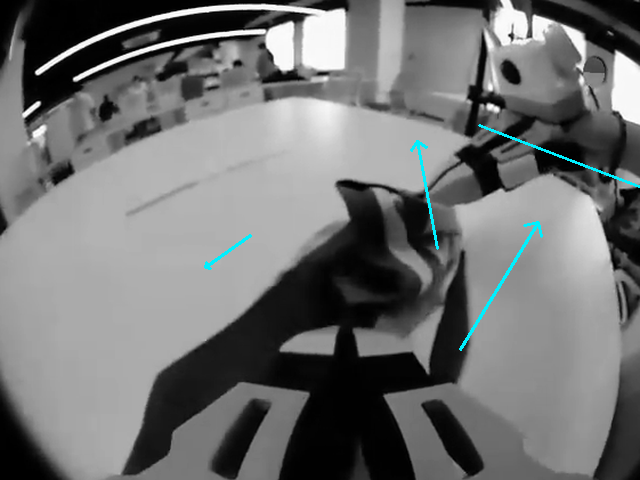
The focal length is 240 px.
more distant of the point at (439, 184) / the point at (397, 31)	the point at (397, 31)
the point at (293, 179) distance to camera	32 cm
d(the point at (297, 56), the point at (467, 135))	555 cm
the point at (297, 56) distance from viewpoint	449 cm
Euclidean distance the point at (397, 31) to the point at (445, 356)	479 cm
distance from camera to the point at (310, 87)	233 cm
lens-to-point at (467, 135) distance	71 cm
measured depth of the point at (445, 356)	13 cm
